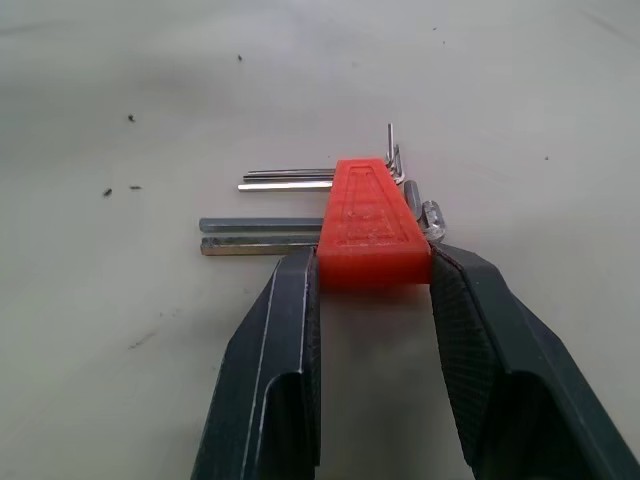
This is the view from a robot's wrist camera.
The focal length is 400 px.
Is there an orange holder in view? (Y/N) Y
